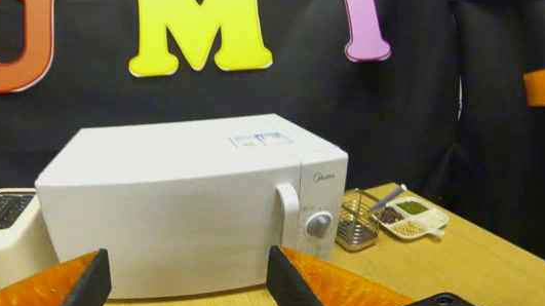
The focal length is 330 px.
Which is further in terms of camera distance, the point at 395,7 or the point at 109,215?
the point at 395,7

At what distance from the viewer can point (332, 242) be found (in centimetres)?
50.2

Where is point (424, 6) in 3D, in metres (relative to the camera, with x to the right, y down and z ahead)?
(0.548, -0.520, 0.929)

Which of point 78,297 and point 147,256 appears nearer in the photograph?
point 78,297

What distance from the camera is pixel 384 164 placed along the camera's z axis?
1.02m

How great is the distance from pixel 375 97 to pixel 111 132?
731mm

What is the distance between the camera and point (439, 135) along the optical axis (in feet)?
3.58

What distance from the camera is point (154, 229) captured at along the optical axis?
380 millimetres

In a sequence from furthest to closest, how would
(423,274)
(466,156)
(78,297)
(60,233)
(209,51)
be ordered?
(466,156), (209,51), (423,274), (60,233), (78,297)

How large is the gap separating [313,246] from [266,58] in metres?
0.54

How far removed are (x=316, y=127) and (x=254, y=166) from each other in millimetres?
503

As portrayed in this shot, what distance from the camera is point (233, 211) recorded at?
0.41 metres

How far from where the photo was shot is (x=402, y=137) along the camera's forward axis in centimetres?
101.9

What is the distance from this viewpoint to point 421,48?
0.97m

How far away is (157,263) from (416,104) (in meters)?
0.94

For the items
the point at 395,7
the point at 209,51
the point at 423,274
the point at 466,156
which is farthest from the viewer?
the point at 466,156

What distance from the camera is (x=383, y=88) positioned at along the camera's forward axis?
93.9cm

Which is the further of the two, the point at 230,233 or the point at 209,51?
the point at 209,51

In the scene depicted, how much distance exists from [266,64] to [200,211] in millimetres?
532

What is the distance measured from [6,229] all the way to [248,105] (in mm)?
623

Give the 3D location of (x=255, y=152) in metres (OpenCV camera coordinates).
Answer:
(-0.023, -0.001, 0.445)

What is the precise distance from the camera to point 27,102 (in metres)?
0.56

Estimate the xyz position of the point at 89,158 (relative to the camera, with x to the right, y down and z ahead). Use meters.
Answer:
(-0.243, 0.015, 0.392)
